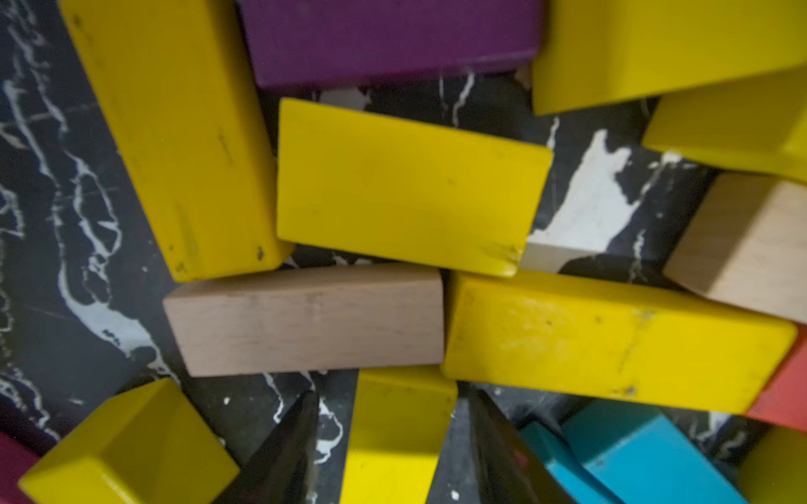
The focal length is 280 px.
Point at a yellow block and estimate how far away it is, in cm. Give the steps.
Location: (395, 437)
Edge pixels: (351, 430), (442, 443)
Size in pixels = √((442 - 351)² + (443 - 430)²) = 92 px
Physical size ≈ 2.8 cm
Depth = focal length × physical size / size in pixels = 280 × 2.8 / 92 = 8.5 cm
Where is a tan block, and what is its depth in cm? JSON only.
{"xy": [305, 318], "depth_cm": 7.6}
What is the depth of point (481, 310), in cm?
7.3
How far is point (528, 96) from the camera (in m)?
0.07
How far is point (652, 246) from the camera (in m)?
0.08
